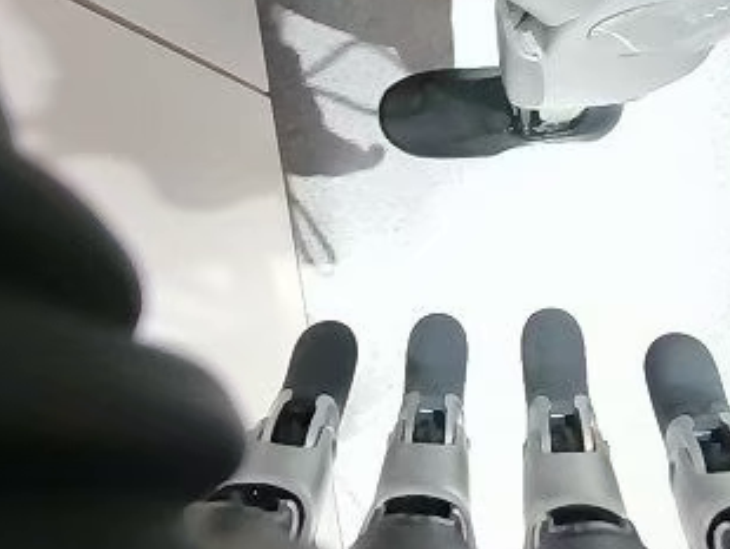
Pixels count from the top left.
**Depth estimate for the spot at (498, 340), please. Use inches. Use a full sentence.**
Measured from the camera, the spot at (498, 340) is 22.1 inches away.

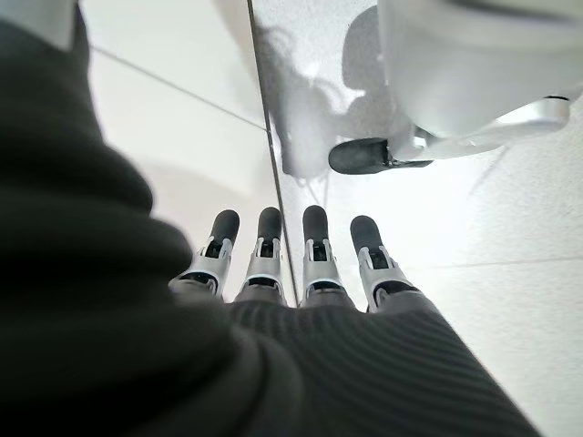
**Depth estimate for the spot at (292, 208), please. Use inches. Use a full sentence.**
Measured from the camera, the spot at (292, 208) is 22.0 inches away.

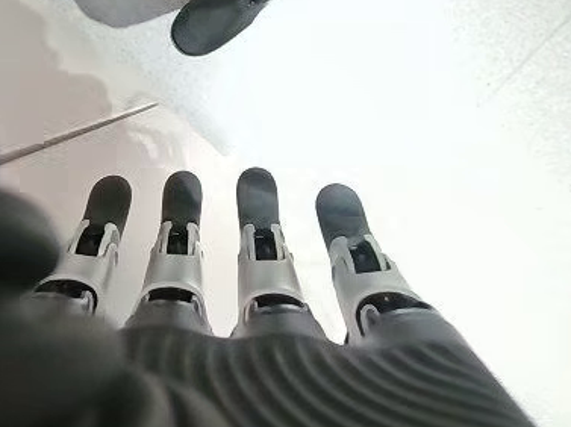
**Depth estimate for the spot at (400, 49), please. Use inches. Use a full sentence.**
Measured from the camera, the spot at (400, 49) is 22.4 inches away.

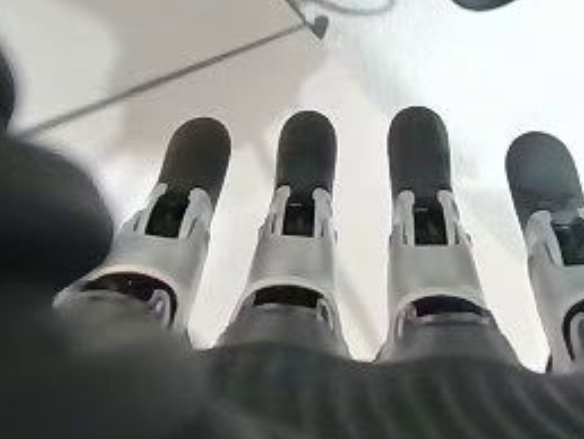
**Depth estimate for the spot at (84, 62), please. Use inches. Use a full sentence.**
Measured from the camera, the spot at (84, 62) is 9.2 inches away.

